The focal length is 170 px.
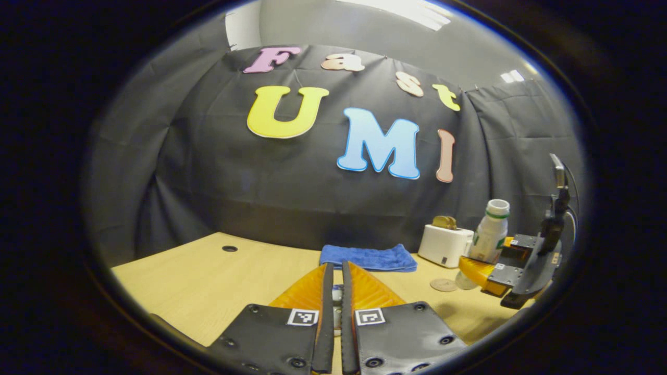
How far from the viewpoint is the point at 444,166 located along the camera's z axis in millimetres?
702

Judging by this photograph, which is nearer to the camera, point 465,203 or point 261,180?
point 261,180

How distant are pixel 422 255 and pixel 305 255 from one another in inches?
19.97

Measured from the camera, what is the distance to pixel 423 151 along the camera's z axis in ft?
2.247

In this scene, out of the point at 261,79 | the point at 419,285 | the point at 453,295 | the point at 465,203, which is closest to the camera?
the point at 453,295

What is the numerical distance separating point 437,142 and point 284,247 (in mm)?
922

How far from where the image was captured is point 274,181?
1.951 feet

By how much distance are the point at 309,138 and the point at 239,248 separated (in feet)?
1.808

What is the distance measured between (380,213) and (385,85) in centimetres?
76.3

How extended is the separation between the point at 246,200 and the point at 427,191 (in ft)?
2.548

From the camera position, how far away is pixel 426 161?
68.4cm

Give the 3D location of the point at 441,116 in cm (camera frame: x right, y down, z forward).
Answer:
(62.6, -50.1, 73.4)

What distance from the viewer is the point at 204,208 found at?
56.0cm

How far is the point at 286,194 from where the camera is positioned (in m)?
0.600

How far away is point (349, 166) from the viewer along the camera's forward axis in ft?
2.064

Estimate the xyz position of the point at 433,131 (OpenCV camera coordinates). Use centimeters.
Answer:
(51.9, -35.8, 71.0)

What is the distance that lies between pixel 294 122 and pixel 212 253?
0.644 metres

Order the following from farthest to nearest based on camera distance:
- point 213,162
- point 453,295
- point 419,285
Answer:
point 213,162
point 419,285
point 453,295

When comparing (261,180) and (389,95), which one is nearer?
(261,180)

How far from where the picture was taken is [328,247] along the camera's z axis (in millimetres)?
618

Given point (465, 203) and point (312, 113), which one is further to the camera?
point (465, 203)

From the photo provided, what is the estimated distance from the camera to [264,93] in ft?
1.982

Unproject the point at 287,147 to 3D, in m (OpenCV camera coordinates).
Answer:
(-0.182, -0.195, 0.605)
